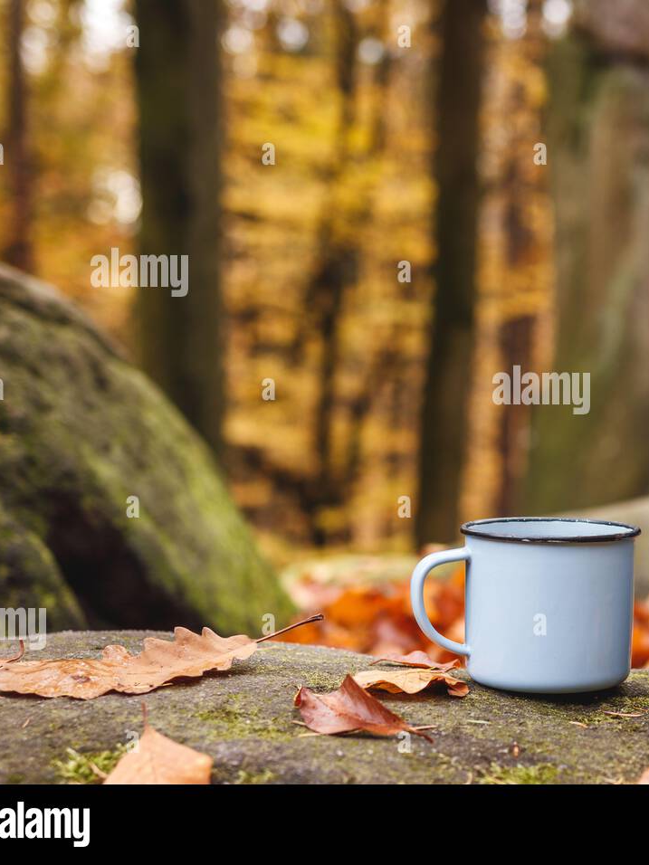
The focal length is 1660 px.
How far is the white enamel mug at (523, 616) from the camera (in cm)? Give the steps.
Opposite edges: (409, 599), (634, 599)
Physical size ≈ 10.6 cm
Size in the image = 634 − 409 = 225 px
Distance = focal length × physical size ÷ size in the image = 1660 × 10.6 ÷ 225 = 78.2 cm
